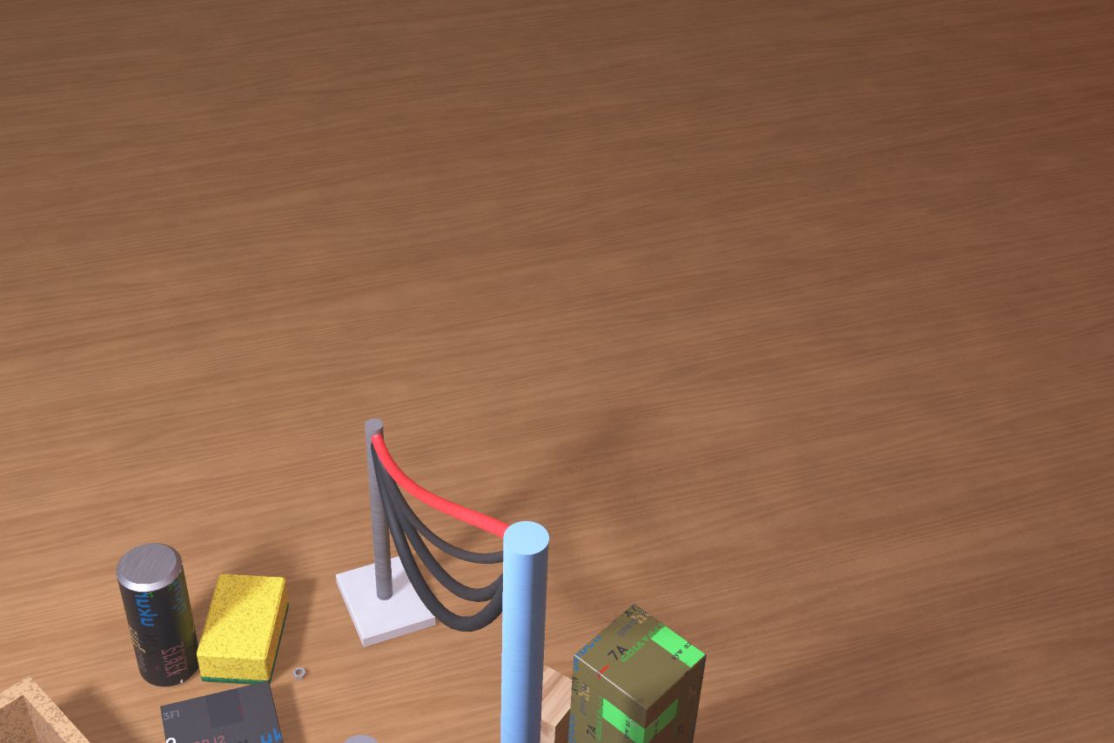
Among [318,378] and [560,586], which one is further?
[318,378]

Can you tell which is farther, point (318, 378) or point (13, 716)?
point (318, 378)

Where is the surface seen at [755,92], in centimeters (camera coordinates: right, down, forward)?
(27.6, -38.7, 210.1)

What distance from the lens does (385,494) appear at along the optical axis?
1.257m

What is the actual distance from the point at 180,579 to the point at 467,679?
0.266 m

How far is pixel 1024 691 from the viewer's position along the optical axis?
1.340m

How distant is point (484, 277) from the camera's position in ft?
5.794

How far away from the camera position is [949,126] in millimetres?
2051

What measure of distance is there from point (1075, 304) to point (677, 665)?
0.881 metres

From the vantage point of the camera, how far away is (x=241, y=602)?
4.387 feet

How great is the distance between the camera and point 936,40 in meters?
2.231

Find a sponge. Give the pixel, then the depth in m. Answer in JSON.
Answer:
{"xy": [243, 629], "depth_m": 1.315}

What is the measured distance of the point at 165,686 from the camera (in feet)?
4.291

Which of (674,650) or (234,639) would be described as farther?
(234,639)

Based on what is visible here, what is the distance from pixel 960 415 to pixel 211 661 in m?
0.817

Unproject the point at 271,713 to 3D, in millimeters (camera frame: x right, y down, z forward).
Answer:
(-239, 286, 1264)

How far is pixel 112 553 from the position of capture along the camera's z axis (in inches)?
56.15

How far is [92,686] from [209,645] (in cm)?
11.1
